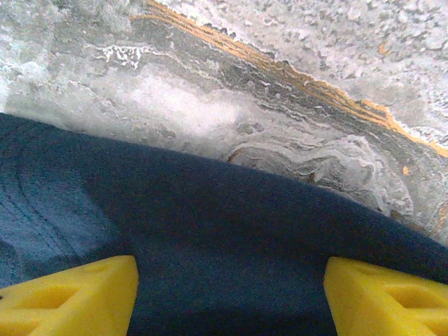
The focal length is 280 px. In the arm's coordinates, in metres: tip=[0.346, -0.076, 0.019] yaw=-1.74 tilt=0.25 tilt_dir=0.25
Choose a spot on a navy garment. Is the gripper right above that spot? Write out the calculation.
Navy garment: at (232, 243)
Where the gripper would land: (231, 271)
Gap right in the image ~ 0.000 m
Gap up in the image ~ 0.011 m
Image right, in the arm's axes = (cos(yaw), sin(yaw)) = (cos(-1.74), sin(-1.74)) = (-0.168, -0.986)
Image up, in the arm's axes = (-sin(yaw), cos(yaw)) = (0.986, -0.168)
Move = gap right * image right + gap up * image up = 0.000 * (-0.168, -0.986) + 0.011 * (0.986, -0.168) = (0.011, -0.002) m
Target = tip + move = (0.346, -0.076) + (0.011, -0.002) = (0.357, -0.078) m
Distance to move = sqrt(0.011**2 + (-0.002)**2) = 0.011 m
Lined up (within 0.02 m)? 0.011 < 0.02, so yes
